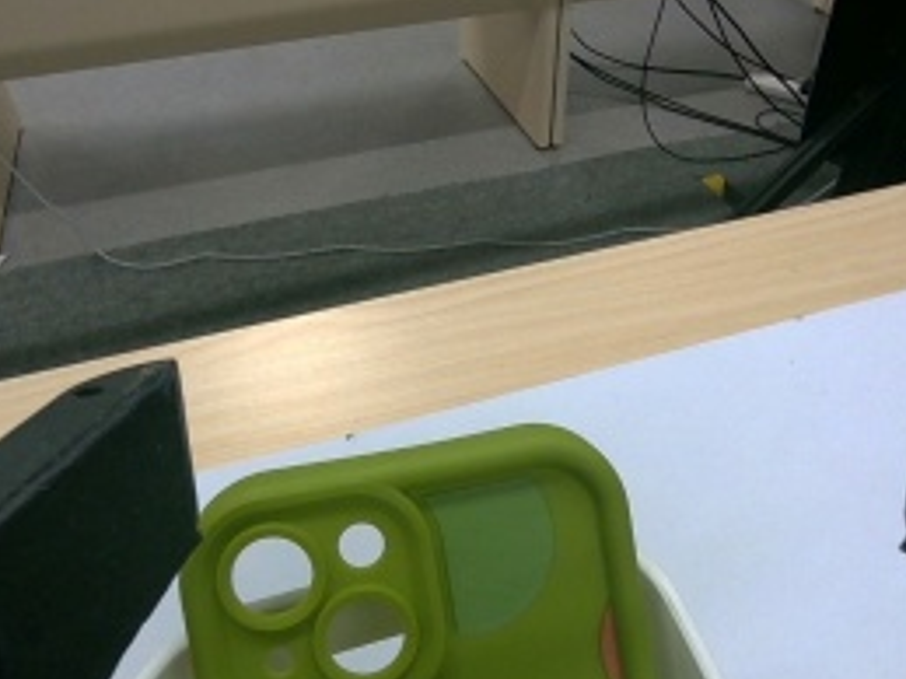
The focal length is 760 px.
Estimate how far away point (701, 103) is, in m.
1.931
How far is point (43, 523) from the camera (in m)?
0.064
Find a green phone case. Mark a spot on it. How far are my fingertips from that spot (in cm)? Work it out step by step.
Where the fingertips would meet: pixel (552, 384), depth ≈ 11.4 cm
Green phone case: pixel (414, 603), depth ≈ 12.5 cm
Forward = object depth - fingertip depth = 12.5 - 11.4 = 1.1 cm
Right of the fingertips ≈ -2.2 cm
Down from the fingertips ≈ 3.7 cm
Total distance = √(forward² + right² + down²) = √(1.1² + (-2.2)² + 3.7²) = 4.4 cm
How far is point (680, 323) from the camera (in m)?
0.364
